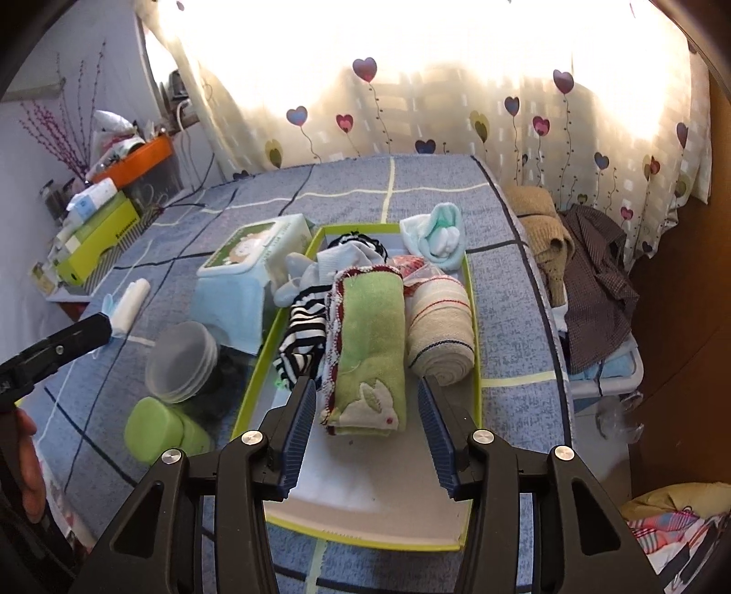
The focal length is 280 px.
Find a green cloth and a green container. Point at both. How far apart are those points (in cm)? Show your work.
Green cloth: at (374, 318), depth ≈ 18.2 cm
Green container: at (156, 427), depth ≈ 14.0 cm
Offset across the image ≈ 16.6 cm
Depth offset = 18.2 - 14.0 = 4.2 cm
Distance = sqrt(offset across the image^2 + depth offset^2) = sqrt(16.6^2 + 4.2^2) = 17.1 cm
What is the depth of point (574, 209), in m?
0.57
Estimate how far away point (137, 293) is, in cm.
32.0
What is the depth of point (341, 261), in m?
0.22
